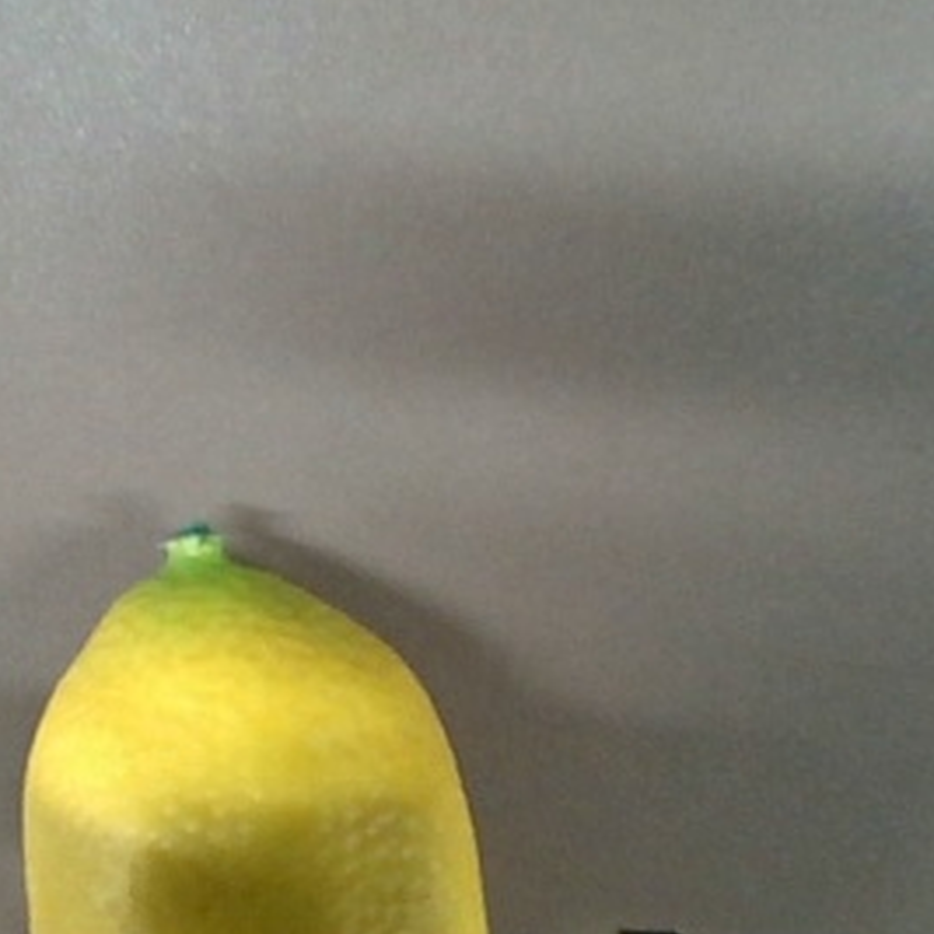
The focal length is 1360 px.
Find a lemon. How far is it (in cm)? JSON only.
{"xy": [257, 897], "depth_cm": 16.2}
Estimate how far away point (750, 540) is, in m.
0.209
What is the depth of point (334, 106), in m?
0.197
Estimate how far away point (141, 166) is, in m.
0.201
